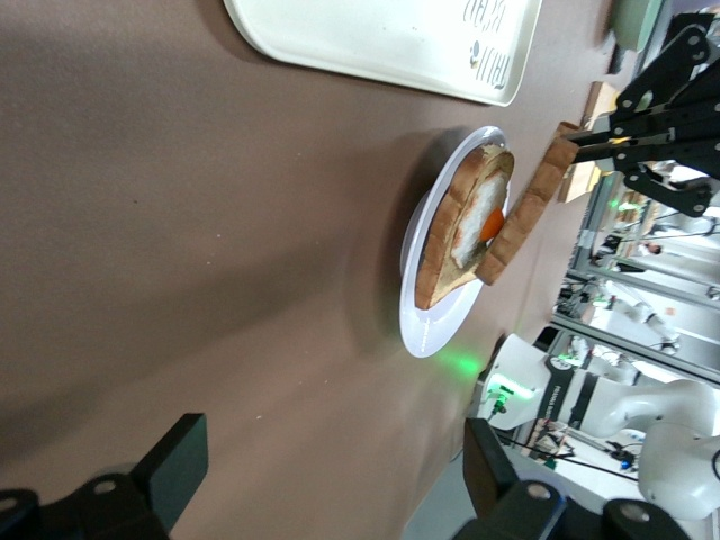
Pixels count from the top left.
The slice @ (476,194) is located 249 mm from the end effector's fingertips.
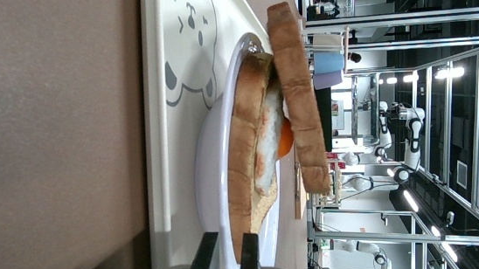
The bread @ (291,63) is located 117 mm from the end effector's fingertips.
